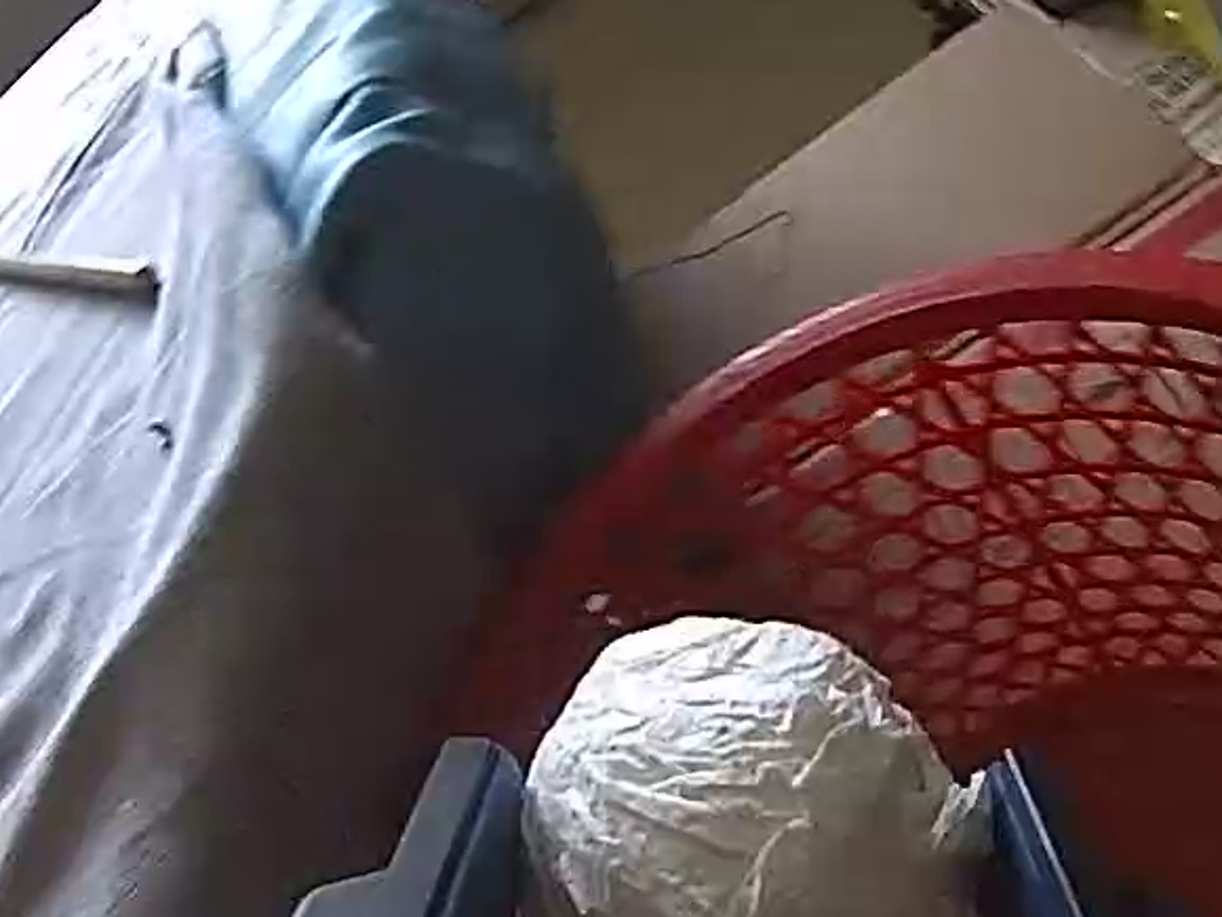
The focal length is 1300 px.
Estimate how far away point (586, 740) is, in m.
0.103
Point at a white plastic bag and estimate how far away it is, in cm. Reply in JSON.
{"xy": [738, 804], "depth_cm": 9.3}
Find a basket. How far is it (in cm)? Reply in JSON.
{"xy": [1195, 538], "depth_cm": 27.3}
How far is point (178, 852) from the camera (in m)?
0.221
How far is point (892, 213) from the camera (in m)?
0.464
